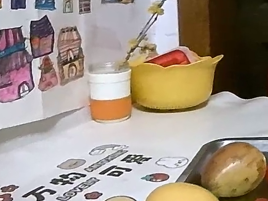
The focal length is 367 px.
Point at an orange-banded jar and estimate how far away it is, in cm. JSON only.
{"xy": [110, 92], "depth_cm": 66.1}
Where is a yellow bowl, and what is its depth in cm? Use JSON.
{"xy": [173, 85], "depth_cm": 69.9}
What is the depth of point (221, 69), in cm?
94.2
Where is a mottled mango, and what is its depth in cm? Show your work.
Pixel: (233, 169)
Endpoints: (214, 153), (255, 188)
Size in the image = sqrt((255 - 214)^2 + (188 - 153)^2) = 54 px
Real size ≈ 5.2 cm
Distance = focal length * real size / size in the image = 367 * 5.2 / 54 = 35.3 cm
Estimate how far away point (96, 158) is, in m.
0.492
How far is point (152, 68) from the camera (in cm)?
67.8
